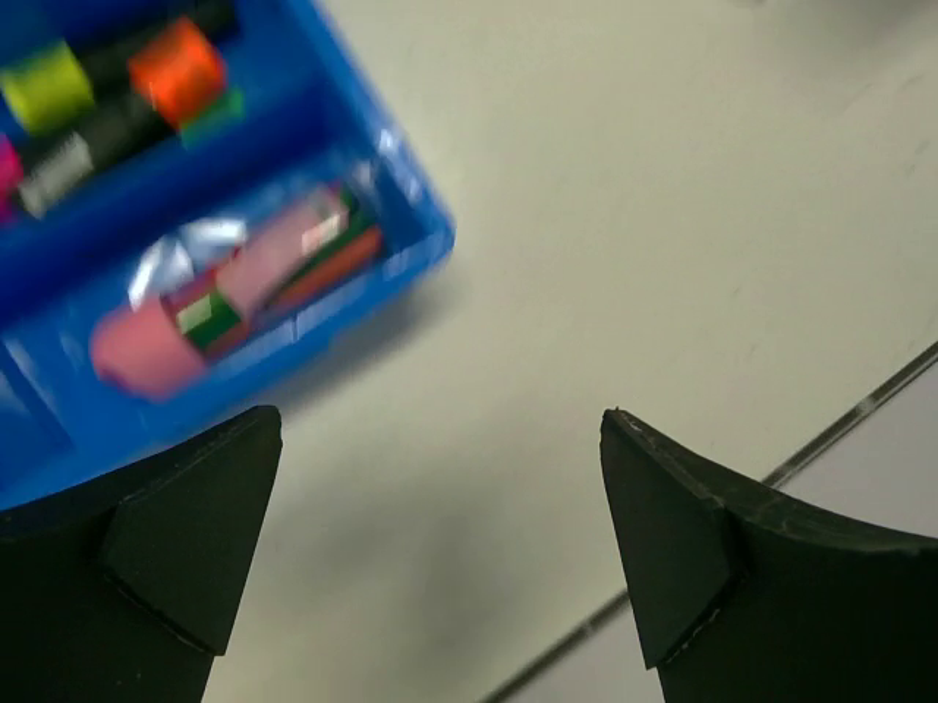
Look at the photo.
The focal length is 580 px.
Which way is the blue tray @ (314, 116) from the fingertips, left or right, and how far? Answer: 2.4 inches to the left
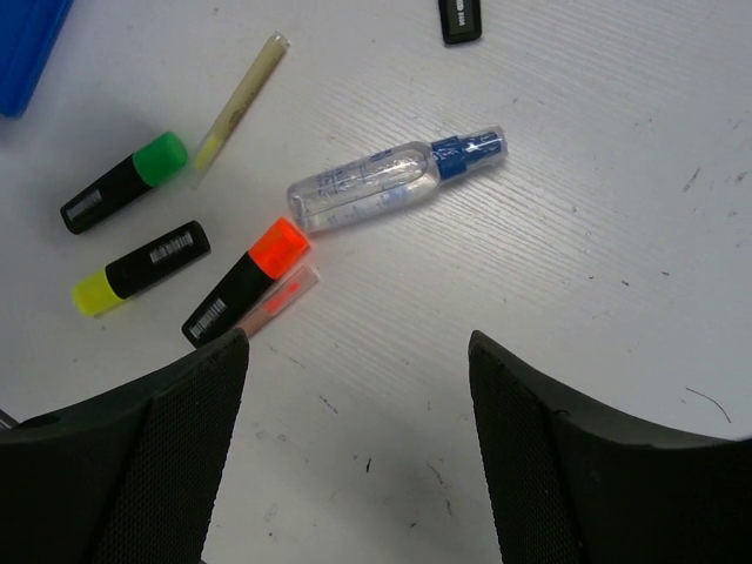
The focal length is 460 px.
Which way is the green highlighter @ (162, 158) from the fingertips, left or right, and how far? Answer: 5.5 inches to the left
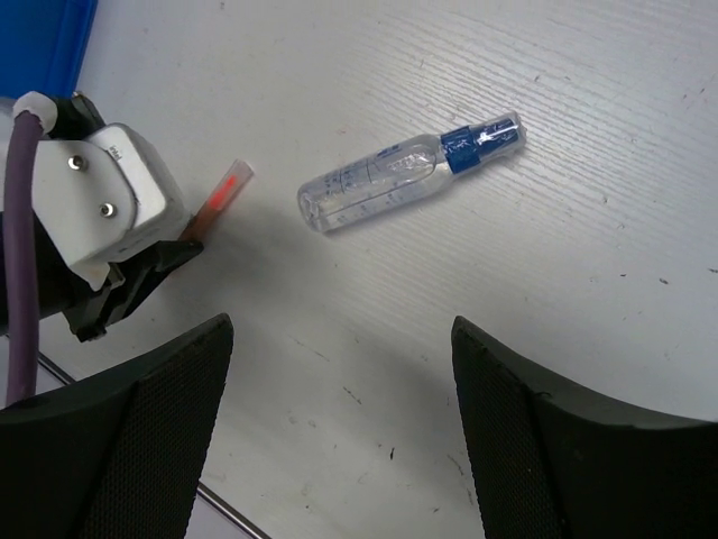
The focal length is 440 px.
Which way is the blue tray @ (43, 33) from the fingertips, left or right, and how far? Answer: 9.0 inches to the left
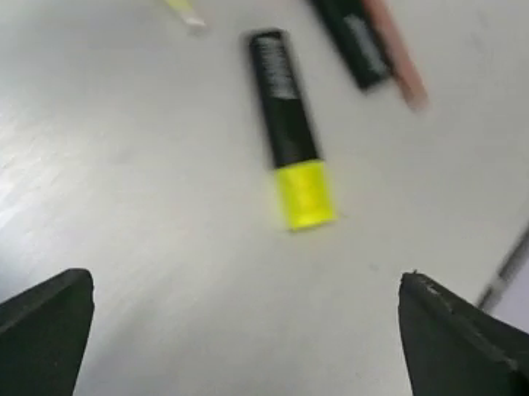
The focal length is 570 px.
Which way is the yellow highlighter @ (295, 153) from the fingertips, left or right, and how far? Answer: 0.8 inches to the right
